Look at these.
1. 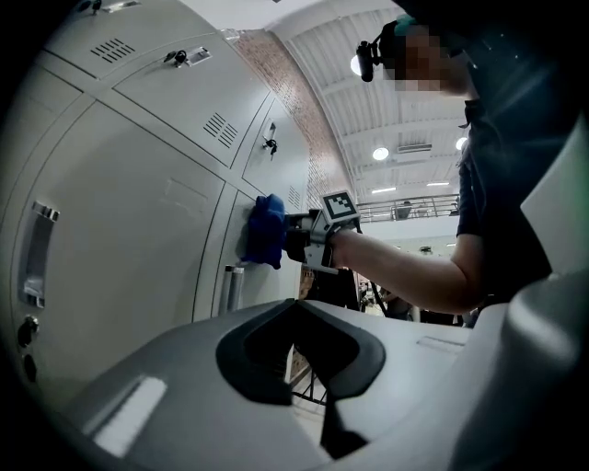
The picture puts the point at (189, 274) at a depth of 0.5 ft.
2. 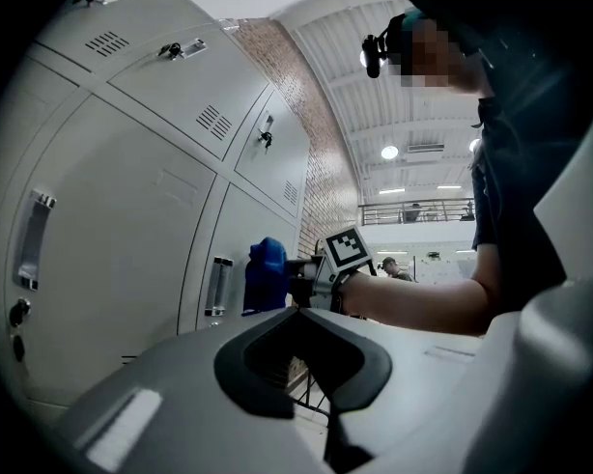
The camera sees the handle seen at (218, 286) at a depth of 0.8 ft.
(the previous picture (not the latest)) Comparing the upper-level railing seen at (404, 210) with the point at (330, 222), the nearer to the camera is the point at (330, 222).
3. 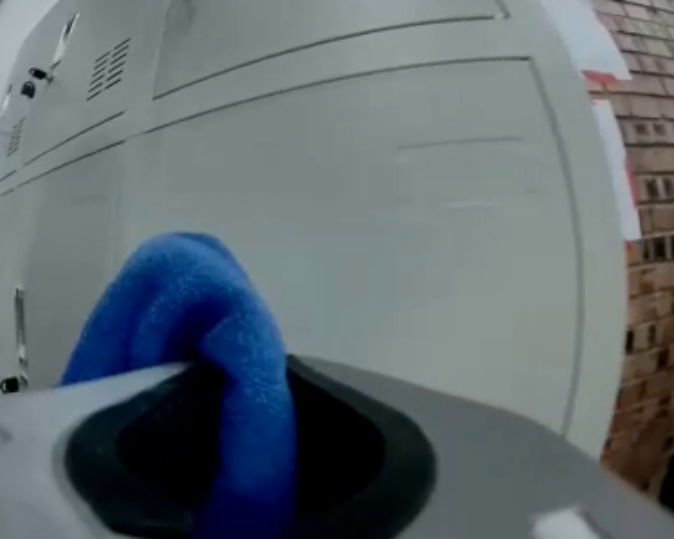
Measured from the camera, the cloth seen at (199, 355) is 0.3 ft away.
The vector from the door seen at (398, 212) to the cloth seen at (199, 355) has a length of 0.4 ft.
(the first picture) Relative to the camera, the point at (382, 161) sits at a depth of 13.9 ft.
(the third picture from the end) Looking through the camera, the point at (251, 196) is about 1.0 ft away.
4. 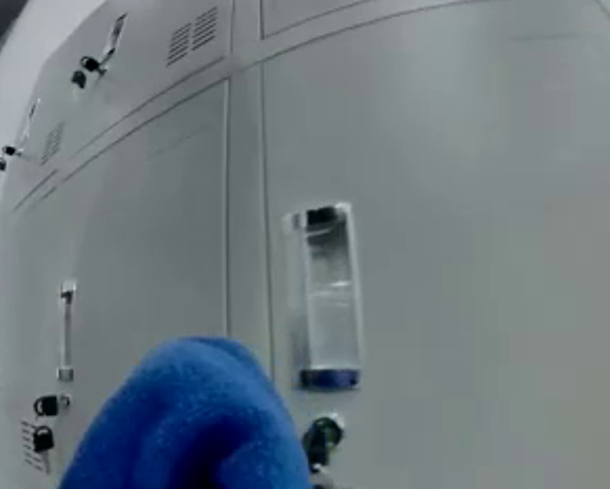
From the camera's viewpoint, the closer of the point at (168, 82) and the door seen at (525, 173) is the door seen at (525, 173).
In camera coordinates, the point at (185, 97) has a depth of 0.9 ft.
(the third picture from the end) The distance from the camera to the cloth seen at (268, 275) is 0.8 ft.
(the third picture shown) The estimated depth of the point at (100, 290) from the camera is 0.6 ft.
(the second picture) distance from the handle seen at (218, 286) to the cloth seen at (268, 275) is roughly 0.3 ft
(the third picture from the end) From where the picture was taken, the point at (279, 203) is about 1.3 ft away.
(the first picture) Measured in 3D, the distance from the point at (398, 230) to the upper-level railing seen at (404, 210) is 3.2 ft.
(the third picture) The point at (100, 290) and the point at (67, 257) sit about 0.2 ft from each other.
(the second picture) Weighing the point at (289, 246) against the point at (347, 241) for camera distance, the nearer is the point at (347, 241).
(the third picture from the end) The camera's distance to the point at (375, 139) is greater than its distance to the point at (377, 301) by 11.8 ft.
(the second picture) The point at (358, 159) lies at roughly 14.7 ft from the camera.
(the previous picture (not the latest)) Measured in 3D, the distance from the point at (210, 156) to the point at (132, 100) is 0.4 ft.
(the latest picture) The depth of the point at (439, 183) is 0.6 ft.
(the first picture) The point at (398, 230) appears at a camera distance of 14.5 ft.
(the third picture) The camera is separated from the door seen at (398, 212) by 0.4 ft.
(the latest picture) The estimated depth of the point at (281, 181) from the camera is 0.7 ft.
